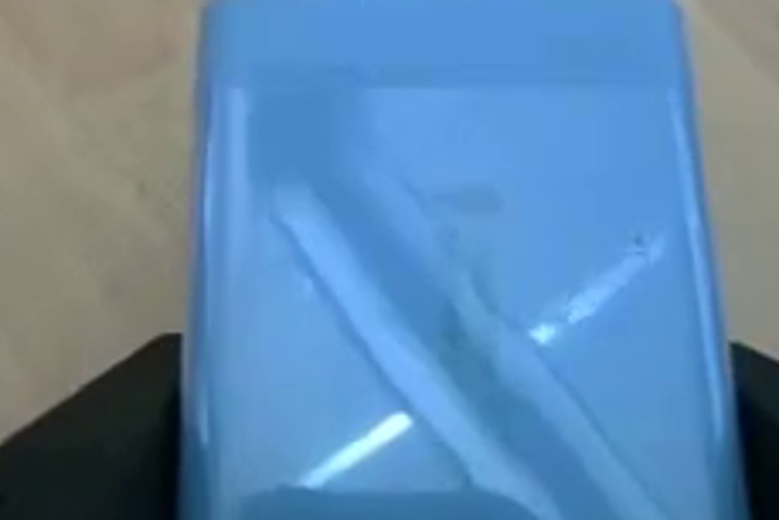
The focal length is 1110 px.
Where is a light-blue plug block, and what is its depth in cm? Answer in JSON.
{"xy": [450, 307], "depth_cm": 8.8}
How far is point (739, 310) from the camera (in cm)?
12.0
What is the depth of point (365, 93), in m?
0.10
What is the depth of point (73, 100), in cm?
12.8
